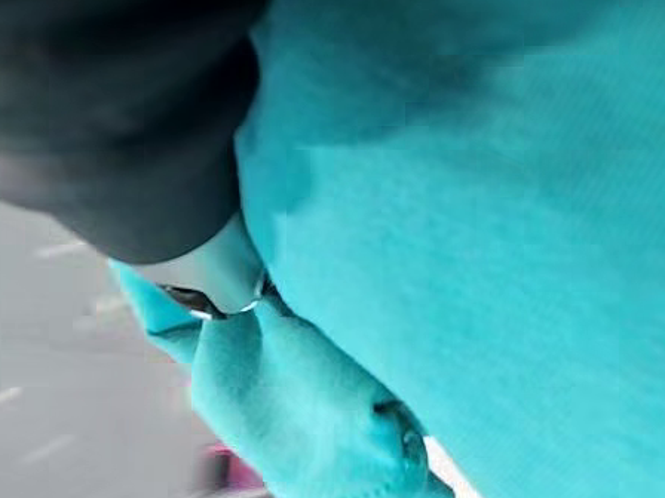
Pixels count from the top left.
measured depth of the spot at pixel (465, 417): 67 mm.
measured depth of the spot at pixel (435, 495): 98 mm.
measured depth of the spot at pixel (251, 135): 70 mm.
